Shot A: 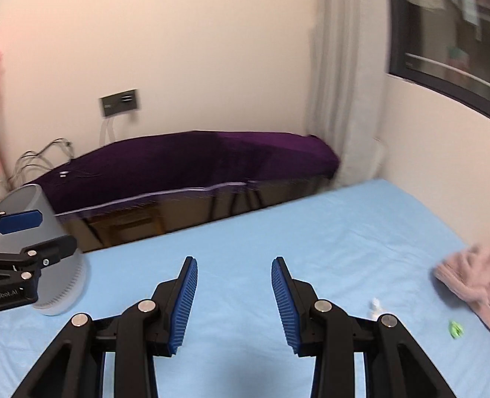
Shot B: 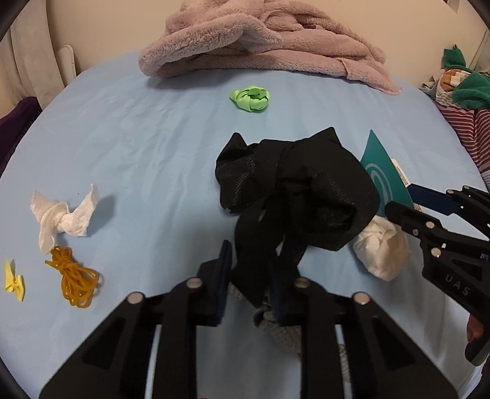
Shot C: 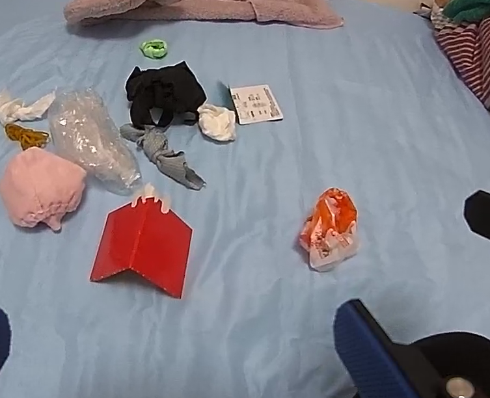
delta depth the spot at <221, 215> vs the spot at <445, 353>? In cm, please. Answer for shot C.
About 17.7 cm

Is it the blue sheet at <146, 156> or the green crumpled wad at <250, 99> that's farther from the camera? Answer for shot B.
The green crumpled wad

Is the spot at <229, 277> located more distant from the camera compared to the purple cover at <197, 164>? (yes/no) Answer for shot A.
No

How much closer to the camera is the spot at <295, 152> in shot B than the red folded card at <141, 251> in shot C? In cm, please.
26.6 cm

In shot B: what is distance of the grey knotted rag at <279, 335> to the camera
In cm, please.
About 10.0 cm

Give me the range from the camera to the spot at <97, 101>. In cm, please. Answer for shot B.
About 27.1 cm

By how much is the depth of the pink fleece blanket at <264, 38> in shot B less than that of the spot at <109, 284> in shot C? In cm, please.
19.1 cm

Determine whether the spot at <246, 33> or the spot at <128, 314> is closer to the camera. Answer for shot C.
The spot at <128, 314>

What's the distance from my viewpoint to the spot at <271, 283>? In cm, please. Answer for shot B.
About 8.4 cm

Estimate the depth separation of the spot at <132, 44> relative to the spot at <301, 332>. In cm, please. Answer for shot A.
About 63.7 cm

